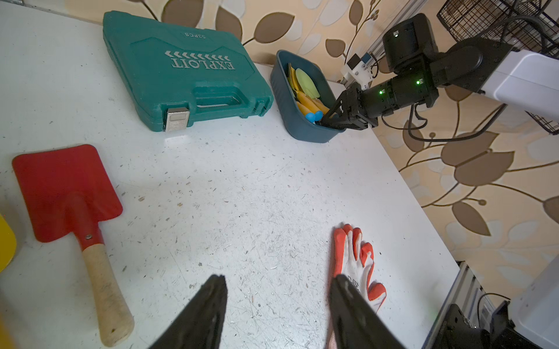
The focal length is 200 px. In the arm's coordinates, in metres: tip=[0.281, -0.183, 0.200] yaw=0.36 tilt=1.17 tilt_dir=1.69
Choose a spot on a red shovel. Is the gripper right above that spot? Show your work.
Red shovel: pixel (70, 198)
Going straight down, the gripper lands at: (198, 310)
Error right in the picture ≈ -0.158 m
Error up in the picture ≈ 0.091 m
Picture right, in the arm's axes = (cos(yaw), sin(yaw)) = (cos(0.36), sin(0.36)) = (0.936, 0.352)
Picture up, in the arm's axes = (-sin(yaw), cos(yaw)) = (-0.352, 0.936)
Move = error right · picture right + error up · picture up = -0.158 · (0.936, 0.352) + 0.091 · (-0.352, 0.936) = (-0.180, 0.030) m
Target = tip + move = (0.281, -0.183) + (-0.180, 0.030) = (0.101, -0.153) m
Distance to move = √((-0.180)² + 0.030²) = 0.182 m
Lined up (within 0.02 m)? 0.182 ≥ 0.02, so no
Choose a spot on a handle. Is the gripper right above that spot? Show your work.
Handle: pixel (115, 319)
Going straight down, the gripper lands at: (198, 310)
Error right in the picture ≈ -0.073 m
Error up in the picture ≈ -0.010 m
Picture right, in the arm's axes = (cos(yaw), sin(yaw)) = (cos(0.36), sin(0.36)) = (0.936, 0.352)
Picture up, in the arm's axes = (-sin(yaw), cos(yaw)) = (-0.352, 0.936)
Move = error right · picture right + error up · picture up = -0.073 · (0.936, 0.352) + (-0.010) · (-0.352, 0.936) = (-0.065, -0.035) m
Target = tip + move = (0.281, -0.183) + (-0.065, -0.035) = (0.216, -0.218) m
Distance to move = √((-0.065)² + (-0.035)²) = 0.074 m
Lined up (within 0.02 m)? 0.074 ≥ 0.02, so no
